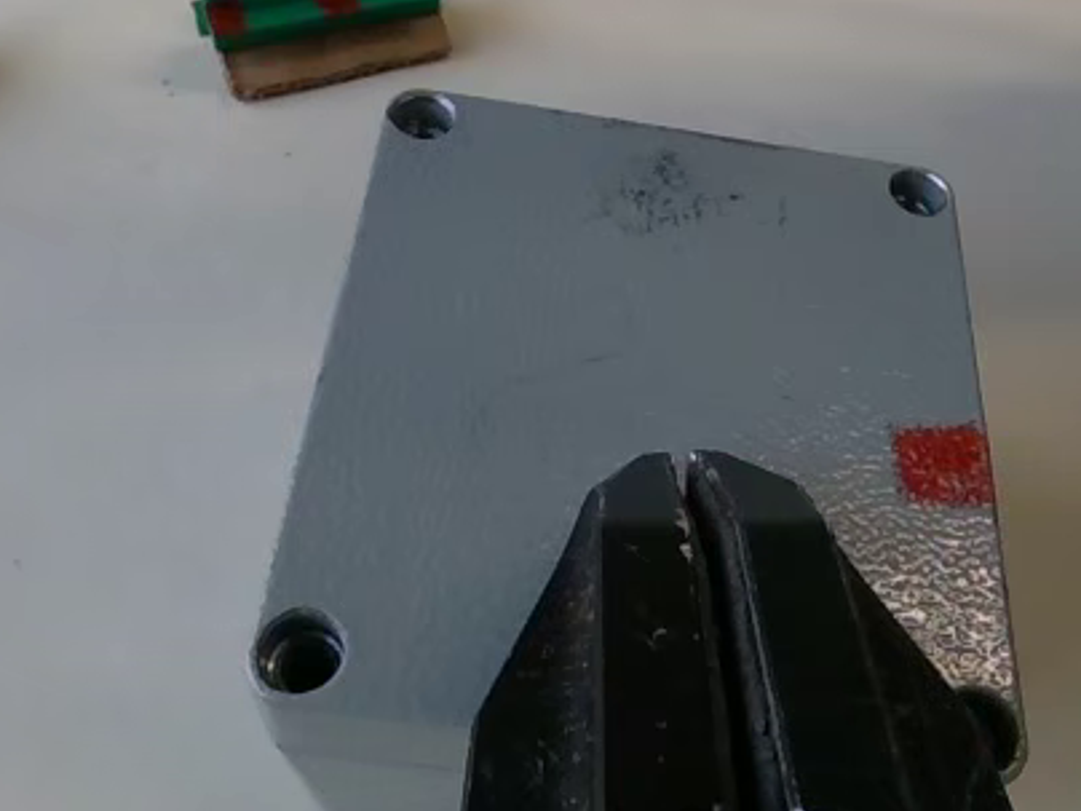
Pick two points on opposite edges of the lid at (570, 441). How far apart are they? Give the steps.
Physical span ≈ 7.5 cm
Opposite edges: (295, 476), (977, 390)
Span in pixels = √((977 - 295)² + (476 - 390)²) = 687 px
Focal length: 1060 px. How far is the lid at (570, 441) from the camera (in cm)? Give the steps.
Depth = focal length × physical span / span in pixels = 1060 × 7.5 / 687 = 11.6 cm
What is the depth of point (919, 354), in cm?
11.9
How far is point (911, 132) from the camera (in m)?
0.219
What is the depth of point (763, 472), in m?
0.098
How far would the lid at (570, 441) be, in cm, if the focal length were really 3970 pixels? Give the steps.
Depth = focal length × physical span / span in pixels = 3970 × 7.5 / 687 = 43.3 cm
